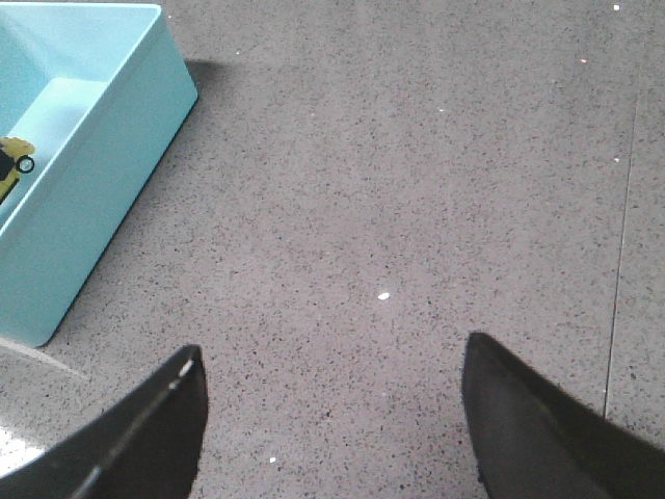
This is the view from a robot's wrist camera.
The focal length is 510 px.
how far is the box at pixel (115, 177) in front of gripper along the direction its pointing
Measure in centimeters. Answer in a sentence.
Counting only the direction the gripper points, the box at pixel (115, 177) is ahead of the jaw tips by 35.3 cm.
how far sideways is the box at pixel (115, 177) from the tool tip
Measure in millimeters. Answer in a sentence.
Lining my fingers up with the box at pixel (115, 177) takes a sideways move of 198 mm left.
